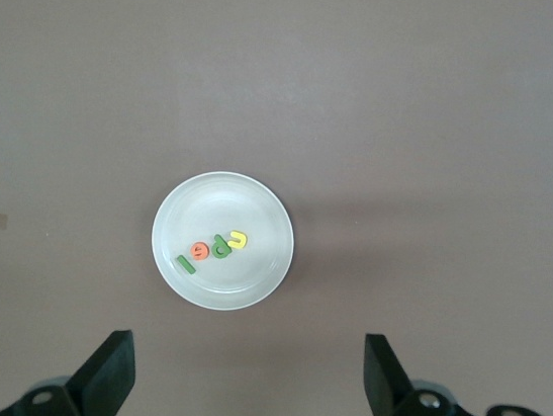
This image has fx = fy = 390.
### camera to the surface at 424,144 distance pls
(Unit: cm)
53.9 cm

### Estimate the camera's range to the beige plate. (Unit: cm)
If something is missing from the image, reply "None".
55.7 cm

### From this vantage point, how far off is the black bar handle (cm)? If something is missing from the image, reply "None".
None

